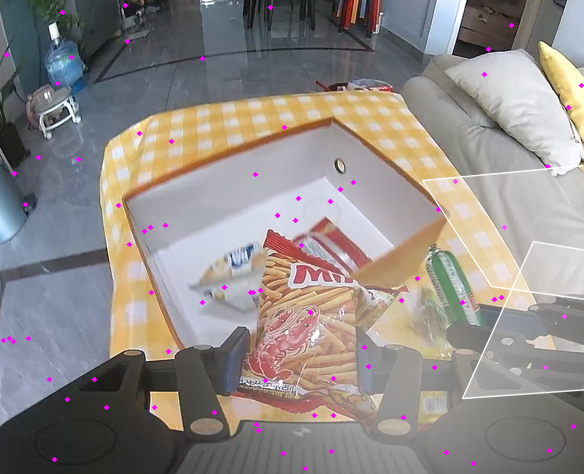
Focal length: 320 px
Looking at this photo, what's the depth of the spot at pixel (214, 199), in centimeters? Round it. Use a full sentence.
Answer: The picture puts the spot at pixel (214, 199) at a depth of 40 cm.
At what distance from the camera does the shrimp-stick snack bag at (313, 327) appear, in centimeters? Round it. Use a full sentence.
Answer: Looking through the camera, the shrimp-stick snack bag at (313, 327) is about 12 cm away.
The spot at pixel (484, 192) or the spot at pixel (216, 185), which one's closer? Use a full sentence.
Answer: Between the spot at pixel (216, 185) and the spot at pixel (484, 192), the one closer to the camera is the spot at pixel (216, 185).
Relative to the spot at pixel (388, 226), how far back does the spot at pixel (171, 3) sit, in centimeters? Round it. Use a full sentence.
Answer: Seen from the camera, the spot at pixel (171, 3) lies further off than the spot at pixel (388, 226) by about 310 cm.
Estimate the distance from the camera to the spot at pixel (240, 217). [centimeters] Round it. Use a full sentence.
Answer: The spot at pixel (240, 217) lies at roughly 44 cm from the camera.
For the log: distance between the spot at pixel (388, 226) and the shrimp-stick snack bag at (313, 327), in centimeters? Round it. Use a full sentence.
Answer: Taking depth into account, the spot at pixel (388, 226) and the shrimp-stick snack bag at (313, 327) are 32 cm apart.
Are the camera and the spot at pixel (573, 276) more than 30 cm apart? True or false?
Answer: true
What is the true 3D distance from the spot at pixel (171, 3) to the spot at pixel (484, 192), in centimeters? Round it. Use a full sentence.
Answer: The direct distance between the spot at pixel (171, 3) and the spot at pixel (484, 192) works out to 495 cm.
